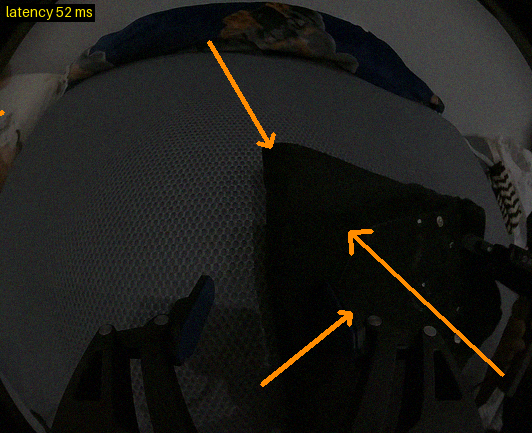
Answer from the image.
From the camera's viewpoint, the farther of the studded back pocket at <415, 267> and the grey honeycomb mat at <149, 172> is the grey honeycomb mat.
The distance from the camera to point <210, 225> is 5.6 in.
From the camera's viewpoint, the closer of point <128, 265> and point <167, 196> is point <128, 265>.
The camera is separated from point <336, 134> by 8.3 in.
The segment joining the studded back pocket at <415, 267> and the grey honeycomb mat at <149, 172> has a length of 8.9 in.
